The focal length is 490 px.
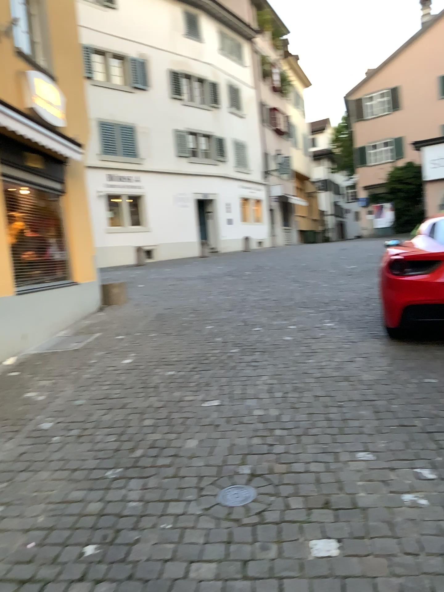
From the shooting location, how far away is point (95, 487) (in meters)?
2.64

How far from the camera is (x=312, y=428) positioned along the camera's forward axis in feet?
10.3

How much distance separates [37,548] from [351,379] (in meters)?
2.59

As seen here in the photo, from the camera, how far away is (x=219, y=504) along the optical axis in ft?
7.79

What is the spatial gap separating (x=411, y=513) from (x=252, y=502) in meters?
0.72

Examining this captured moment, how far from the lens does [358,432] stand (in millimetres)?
2996

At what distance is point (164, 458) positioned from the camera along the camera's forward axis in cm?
291

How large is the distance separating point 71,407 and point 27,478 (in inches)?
42.9

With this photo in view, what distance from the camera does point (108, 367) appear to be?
4875 millimetres

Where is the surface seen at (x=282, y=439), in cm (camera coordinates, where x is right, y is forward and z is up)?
(37, 301, -91)

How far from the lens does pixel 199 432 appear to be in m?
3.22

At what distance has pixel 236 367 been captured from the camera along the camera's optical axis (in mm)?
4539

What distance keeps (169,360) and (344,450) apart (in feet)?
8.19

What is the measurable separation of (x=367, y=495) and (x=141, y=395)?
2161mm

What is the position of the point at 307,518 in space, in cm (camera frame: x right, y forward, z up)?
(38, 219, -101)

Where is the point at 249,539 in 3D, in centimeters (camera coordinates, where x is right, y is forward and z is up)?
(12, 209, -106)

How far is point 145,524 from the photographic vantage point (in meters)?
2.27
